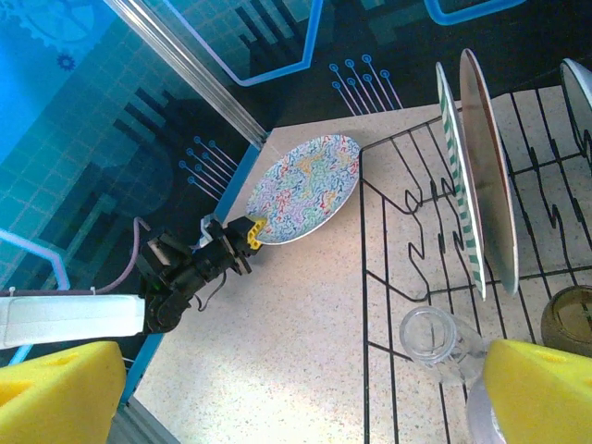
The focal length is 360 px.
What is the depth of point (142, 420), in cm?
68.8
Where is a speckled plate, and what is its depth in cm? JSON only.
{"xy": [302, 190], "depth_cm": 66.7}
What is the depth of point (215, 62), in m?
0.815
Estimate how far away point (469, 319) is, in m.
0.435
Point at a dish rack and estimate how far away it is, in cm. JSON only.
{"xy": [410, 219], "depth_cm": 56.1}
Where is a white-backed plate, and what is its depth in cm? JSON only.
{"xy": [482, 136], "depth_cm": 30.9}
